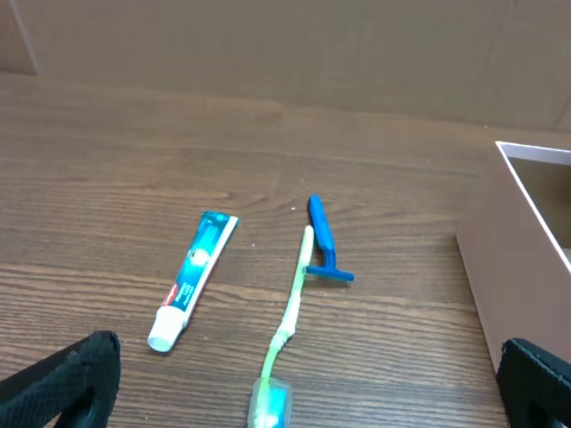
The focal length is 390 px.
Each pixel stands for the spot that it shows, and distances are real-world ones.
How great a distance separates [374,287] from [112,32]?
0.517 metres

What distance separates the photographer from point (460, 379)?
0.254 meters

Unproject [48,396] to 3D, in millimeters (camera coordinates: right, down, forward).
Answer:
(-43, 33, 73)

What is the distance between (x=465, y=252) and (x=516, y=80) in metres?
0.351

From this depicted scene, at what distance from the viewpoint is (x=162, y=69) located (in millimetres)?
592

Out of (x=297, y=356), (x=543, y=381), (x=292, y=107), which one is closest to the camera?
(x=543, y=381)

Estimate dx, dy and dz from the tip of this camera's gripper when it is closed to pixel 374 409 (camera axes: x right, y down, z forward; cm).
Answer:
(4.9, 8.8, 14.2)

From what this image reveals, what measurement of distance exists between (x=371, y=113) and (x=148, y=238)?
393 mm

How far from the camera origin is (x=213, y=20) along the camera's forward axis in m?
0.541

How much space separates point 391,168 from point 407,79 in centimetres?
17.7

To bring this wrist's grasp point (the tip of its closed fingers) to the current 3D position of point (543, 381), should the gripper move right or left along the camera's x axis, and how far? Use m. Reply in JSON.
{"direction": "right", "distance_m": 0.046}

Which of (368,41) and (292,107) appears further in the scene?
(292,107)

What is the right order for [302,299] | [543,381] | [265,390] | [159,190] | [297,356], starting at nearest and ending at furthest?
[543,381] → [265,390] → [297,356] → [302,299] → [159,190]

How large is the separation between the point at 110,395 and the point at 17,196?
36.8 centimetres

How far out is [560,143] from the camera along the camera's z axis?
1.811ft

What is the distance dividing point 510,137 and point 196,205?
1.548 feet

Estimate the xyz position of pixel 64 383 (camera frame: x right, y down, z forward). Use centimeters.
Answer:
(-4.3, 3.3, 7.8)

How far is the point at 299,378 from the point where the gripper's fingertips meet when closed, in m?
0.173

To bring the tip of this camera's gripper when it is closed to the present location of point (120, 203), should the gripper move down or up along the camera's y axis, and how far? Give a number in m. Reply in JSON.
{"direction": "up", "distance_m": 0.044}

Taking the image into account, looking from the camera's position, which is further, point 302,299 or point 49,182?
point 49,182

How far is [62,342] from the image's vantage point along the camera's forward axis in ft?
0.872

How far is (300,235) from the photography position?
1.185 ft

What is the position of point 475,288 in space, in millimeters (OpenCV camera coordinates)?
(158, 62, 309)

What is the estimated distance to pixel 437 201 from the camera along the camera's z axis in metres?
0.416

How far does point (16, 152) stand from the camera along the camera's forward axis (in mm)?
448

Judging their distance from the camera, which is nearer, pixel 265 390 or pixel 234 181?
pixel 265 390

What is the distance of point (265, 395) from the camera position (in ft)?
0.758
